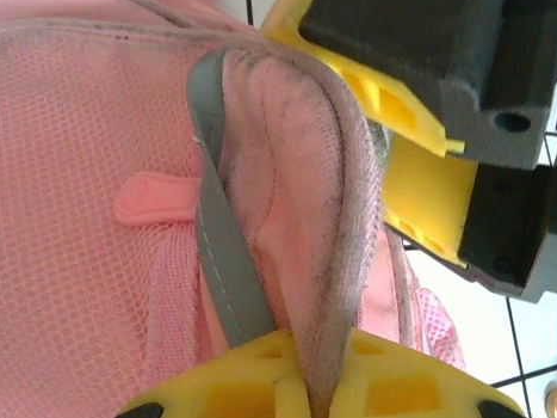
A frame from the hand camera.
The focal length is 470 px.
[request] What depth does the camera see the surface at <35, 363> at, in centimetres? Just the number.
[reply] 17.3
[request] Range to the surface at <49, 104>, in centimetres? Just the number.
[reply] 20.2
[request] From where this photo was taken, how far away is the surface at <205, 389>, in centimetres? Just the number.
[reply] 7.1
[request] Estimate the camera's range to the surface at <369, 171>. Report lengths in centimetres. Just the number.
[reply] 8.4
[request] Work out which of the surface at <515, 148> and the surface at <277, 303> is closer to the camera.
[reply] surface at <515, 148>
